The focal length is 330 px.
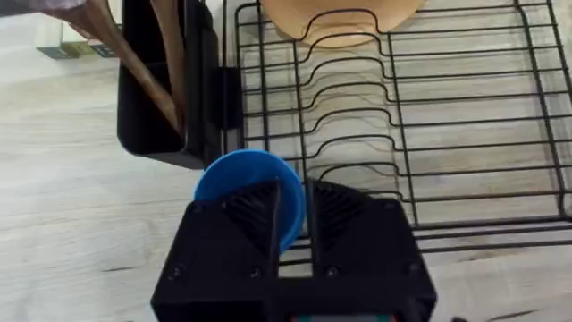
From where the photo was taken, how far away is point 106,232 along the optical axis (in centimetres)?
35.2

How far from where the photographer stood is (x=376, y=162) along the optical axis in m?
0.362

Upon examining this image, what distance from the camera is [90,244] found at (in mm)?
350

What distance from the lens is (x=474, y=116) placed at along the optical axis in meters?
0.372

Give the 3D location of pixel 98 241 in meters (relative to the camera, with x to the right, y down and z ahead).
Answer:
(-0.205, 0.091, 0.350)

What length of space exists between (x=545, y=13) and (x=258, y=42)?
34.9cm

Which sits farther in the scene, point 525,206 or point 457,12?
point 457,12

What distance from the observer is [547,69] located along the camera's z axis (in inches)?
14.93

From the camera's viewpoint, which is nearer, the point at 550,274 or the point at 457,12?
the point at 550,274

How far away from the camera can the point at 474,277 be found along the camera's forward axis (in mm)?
339

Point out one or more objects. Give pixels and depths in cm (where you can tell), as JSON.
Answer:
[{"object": "black wire rack", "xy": [403, 134]}, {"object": "bright blue cup", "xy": [241, 179]}, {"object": "tan bowl", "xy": [340, 18], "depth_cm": 36.2}, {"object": "black utensil holder", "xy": [145, 125], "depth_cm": 27.4}]

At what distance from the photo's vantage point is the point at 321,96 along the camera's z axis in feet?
1.241

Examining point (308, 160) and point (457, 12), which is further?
point (457, 12)

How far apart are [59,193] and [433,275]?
413 mm

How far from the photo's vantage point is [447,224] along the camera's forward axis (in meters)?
0.348

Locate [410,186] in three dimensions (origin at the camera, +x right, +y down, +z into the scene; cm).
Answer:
(13.1, 3.3, 35.5)

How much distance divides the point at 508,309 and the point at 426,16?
33.7 centimetres

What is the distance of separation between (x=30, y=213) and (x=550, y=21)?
640 millimetres
